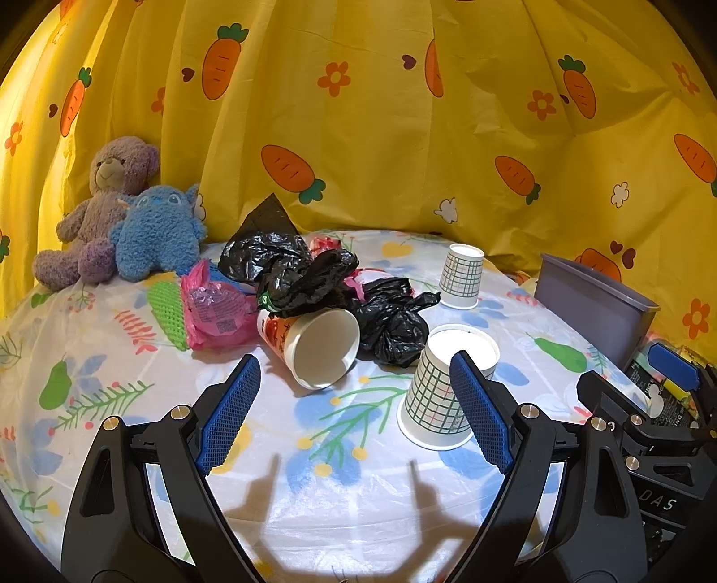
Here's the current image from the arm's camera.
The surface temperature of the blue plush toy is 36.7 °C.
Is the tipped paper cup at <313, 345> more distant from the camera than 0.1 m? Reply YES or NO.
YES
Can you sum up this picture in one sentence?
A gripper's jaws reach over a table covered with a printed cloth, holding paper cups, crumpled plastic bags, two plush toys and a grey bin, in front of a yellow carrot-print curtain.
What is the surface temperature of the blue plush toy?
36.7 °C
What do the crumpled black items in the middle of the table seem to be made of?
Thin plastic
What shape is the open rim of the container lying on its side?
Round
